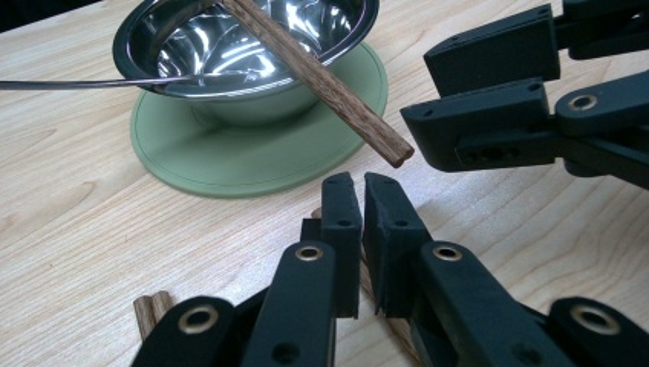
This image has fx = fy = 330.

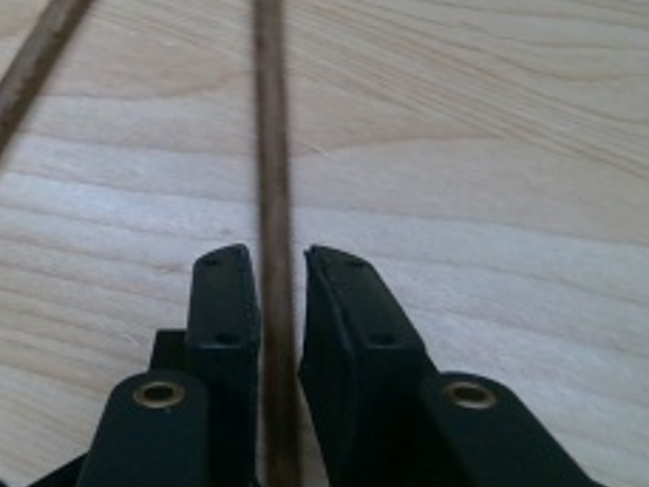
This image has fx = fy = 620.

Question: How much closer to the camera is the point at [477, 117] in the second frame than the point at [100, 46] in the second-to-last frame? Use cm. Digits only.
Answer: 12.1

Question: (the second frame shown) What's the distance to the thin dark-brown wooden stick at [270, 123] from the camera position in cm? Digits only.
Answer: 14.2

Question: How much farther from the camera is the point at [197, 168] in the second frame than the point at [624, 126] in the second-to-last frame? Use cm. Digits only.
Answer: 6.5

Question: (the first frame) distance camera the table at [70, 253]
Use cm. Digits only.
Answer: 15.8

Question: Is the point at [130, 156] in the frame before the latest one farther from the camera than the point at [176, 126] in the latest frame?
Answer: Yes

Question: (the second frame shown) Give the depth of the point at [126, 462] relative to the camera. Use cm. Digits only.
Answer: 5.8

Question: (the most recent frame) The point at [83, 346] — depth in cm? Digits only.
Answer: 11.5

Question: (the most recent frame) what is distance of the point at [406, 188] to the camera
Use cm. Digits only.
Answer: 14.0

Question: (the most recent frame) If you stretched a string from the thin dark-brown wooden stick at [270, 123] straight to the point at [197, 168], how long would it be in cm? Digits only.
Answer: 2.0

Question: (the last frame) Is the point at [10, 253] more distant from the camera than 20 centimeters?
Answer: No

